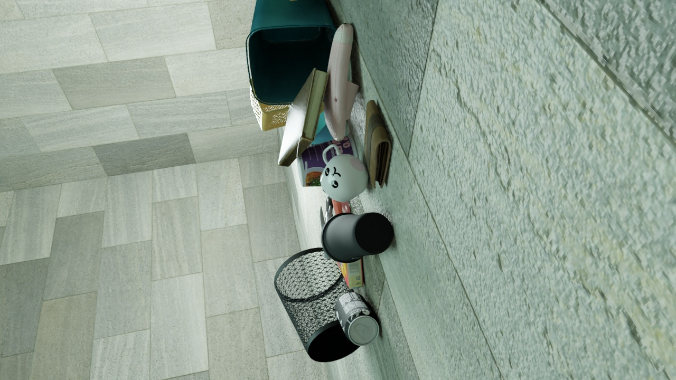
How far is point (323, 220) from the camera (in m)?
1.32
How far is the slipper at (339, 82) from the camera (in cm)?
92.3
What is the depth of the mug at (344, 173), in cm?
96.1
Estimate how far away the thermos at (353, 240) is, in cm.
93.1
